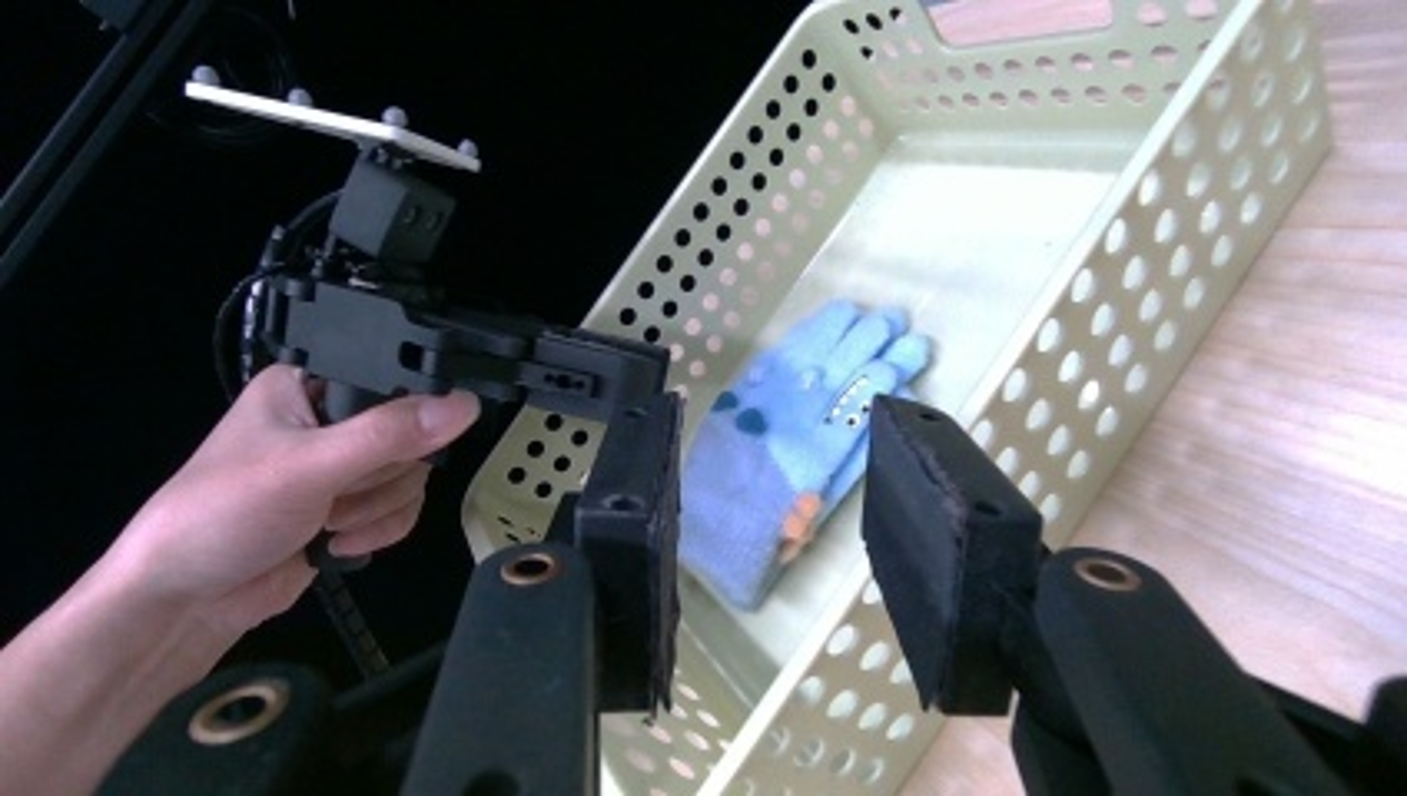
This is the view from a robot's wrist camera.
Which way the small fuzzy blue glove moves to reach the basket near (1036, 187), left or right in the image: right.
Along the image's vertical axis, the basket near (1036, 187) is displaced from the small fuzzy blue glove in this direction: up.
